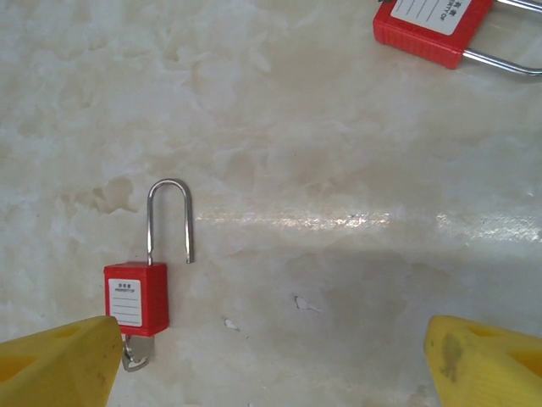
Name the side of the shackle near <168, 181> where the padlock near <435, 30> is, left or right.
right
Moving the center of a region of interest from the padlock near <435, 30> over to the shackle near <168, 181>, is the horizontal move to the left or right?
left
